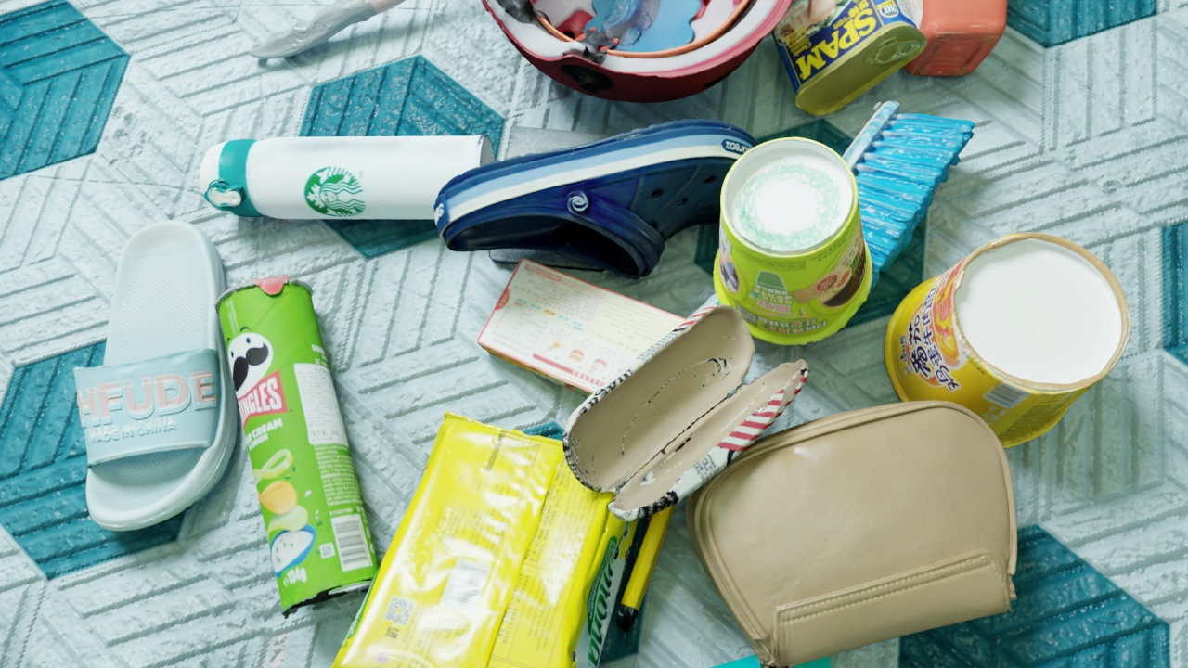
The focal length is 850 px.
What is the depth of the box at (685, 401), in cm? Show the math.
Edges: (612, 514), (805, 362)
Physical span: about 15.8 cm
Apparent span = sqrt((805 - 612)^2 + (514 - 362)^2) = 246 px
Depth = focal length * physical span / apparent span = 850 * 15.8 / 246 = 54.6 cm
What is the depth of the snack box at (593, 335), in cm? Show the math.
Edges: (512, 273), (670, 332)
Physical span: about 12.4 cm
Apparent span = sqrt((670 - 512)^2 + (332 - 273)^2) = 169 px
Depth = focal length * physical span / apparent span = 850 * 12.4 / 169 = 62.4 cm
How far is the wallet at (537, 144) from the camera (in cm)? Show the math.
Edges: (547, 128), (548, 266)
Physical span: about 11.1 cm
Apparent span = sqrt((548 - 547)^2 + (266 - 128)^2) = 138 px
Depth = focal length * physical span / apparent span = 850 * 11.1 / 138 = 68.4 cm
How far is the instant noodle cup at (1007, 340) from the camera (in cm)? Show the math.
Edges: (906, 401), (1071, 241)
Physical span: about 15.7 cm
Apparent span = sqrt((1071 - 906)^2 + (401 - 241)^2) = 230 px
Depth = focal length * physical span / apparent span = 850 * 15.7 / 230 = 58.0 cm
